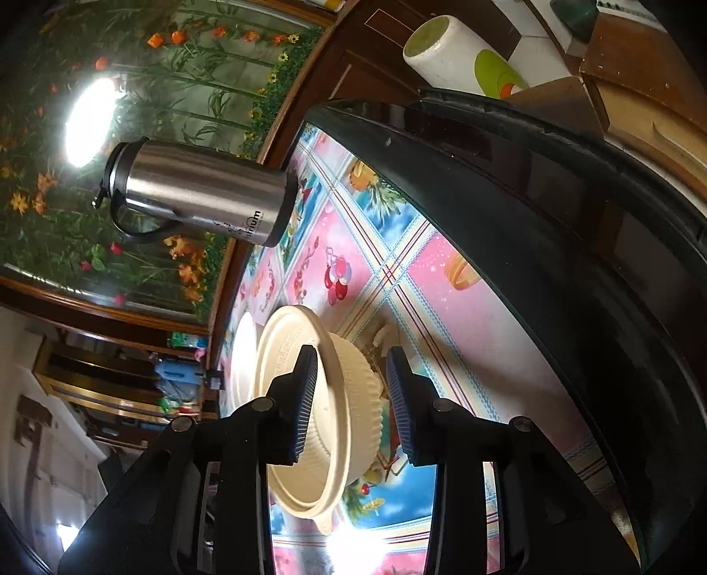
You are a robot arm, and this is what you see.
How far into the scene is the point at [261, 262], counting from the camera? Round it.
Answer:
49 centimeters
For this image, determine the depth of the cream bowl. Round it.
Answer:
13 centimeters
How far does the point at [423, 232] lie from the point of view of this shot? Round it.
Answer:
16 centimeters
